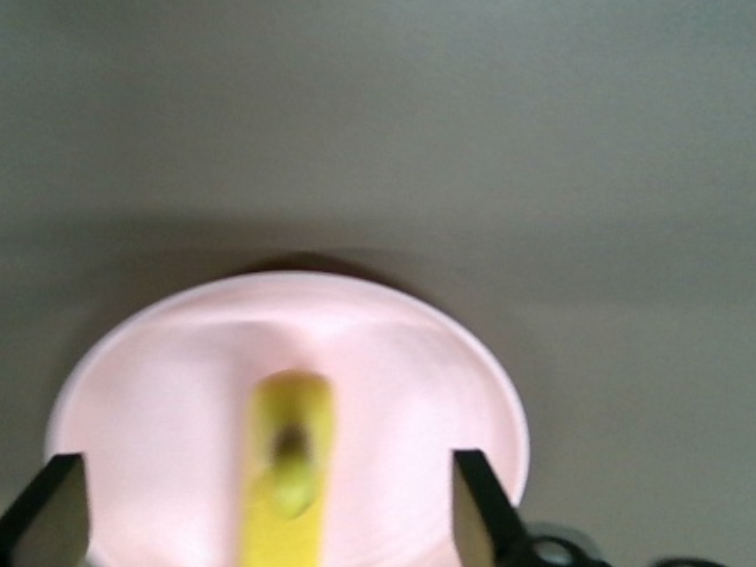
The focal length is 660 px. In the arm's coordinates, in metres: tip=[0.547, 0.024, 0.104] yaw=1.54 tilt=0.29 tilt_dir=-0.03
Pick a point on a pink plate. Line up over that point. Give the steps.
Pink plate: pixel (152, 406)
Going straight down, the gripper lands at: (282, 285)
Gap right in the image ≈ -0.056 m
Gap up in the image ≈ -0.057 m
Image right, in the arm's axes = (cos(yaw), sin(yaw)) = (cos(1.54), sin(1.54)) = (0.031, 1.000)
Image up, in the arm's axes = (-sin(yaw), cos(yaw)) = (-1.000, 0.031)
Move = gap right × image right + gap up × image up = -0.056 × (0.031, 1.000) + (-0.057) × (-1.000, 0.031) = (0.055, -0.058) m
Goal = tip + move = (0.547, 0.024) + (0.055, -0.058) = (0.602, -0.034) m
Length of the move = √(0.055² + (-0.058)²) = 0.080 m
Lined up already (within 0.02 m)? 0.080 ≥ 0.02, so no
